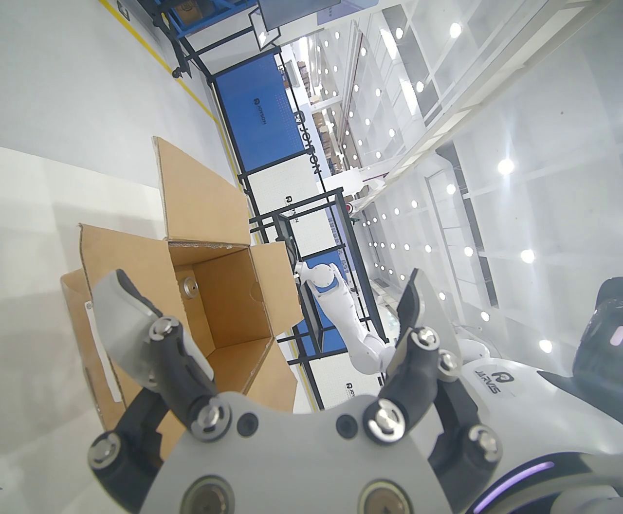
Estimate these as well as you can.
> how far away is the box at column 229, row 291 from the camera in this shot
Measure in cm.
Roughly 55.5 cm.
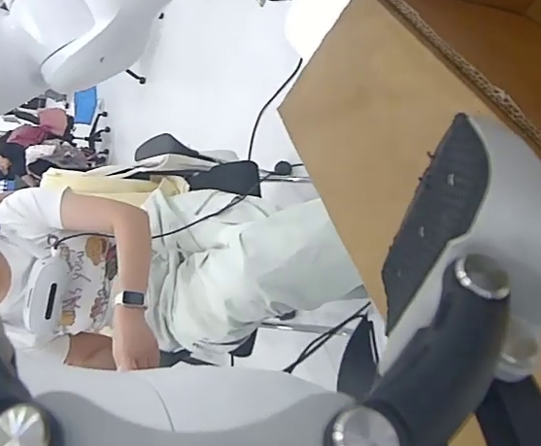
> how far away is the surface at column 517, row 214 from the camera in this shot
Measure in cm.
Roughly 8.5 cm.
